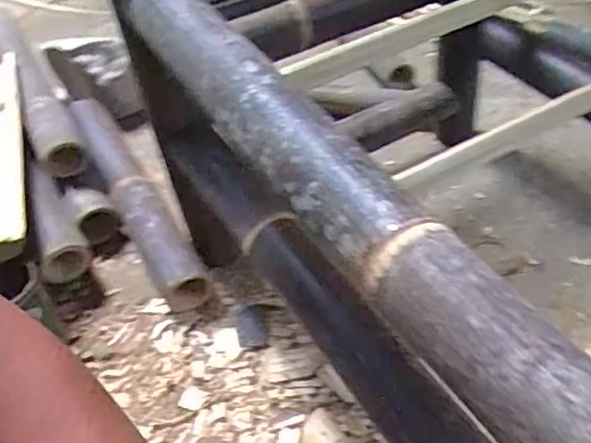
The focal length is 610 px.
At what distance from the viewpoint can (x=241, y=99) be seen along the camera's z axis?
467 millimetres

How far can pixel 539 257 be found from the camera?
85.0cm

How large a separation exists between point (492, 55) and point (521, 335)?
75.2 cm

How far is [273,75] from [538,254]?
55.6 centimetres

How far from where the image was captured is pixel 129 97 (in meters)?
1.07

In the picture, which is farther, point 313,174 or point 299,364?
point 299,364

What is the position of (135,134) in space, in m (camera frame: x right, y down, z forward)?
(-0.271, -0.150, 1.095)

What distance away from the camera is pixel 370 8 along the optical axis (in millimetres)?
737

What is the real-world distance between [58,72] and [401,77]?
2.031 ft

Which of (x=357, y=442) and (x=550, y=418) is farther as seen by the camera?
(x=357, y=442)

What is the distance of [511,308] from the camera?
0.997 feet

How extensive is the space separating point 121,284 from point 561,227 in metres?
0.65

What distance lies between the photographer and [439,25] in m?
0.58

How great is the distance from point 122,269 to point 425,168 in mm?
617

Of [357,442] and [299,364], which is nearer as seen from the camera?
[357,442]

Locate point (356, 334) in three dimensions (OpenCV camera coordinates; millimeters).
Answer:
(53, 97, 522)

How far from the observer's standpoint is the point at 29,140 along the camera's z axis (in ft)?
3.12

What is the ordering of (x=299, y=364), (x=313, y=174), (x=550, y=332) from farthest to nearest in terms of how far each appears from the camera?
(x=299, y=364) > (x=313, y=174) > (x=550, y=332)

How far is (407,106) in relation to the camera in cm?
100.4

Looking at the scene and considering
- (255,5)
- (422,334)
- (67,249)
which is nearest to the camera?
(422,334)

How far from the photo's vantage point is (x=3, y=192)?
0.93 metres

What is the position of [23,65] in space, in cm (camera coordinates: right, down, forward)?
(-44.1, -25.6, 106.6)

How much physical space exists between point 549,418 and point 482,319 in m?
0.06
